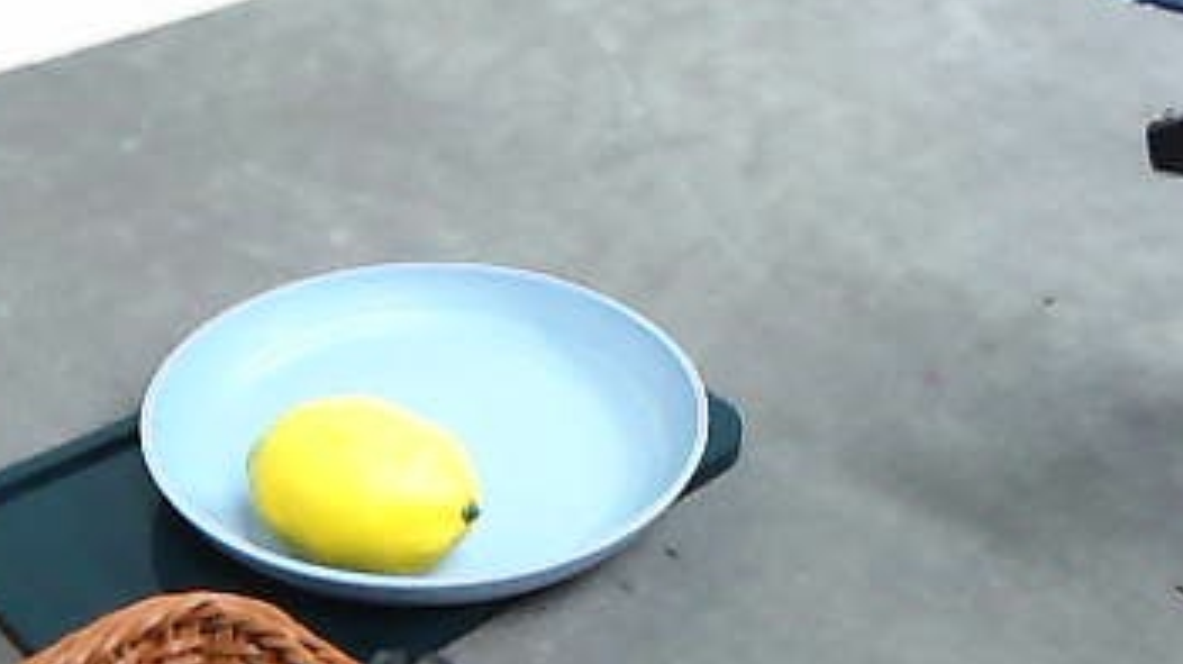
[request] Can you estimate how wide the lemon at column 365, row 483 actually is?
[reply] 7.4 cm.
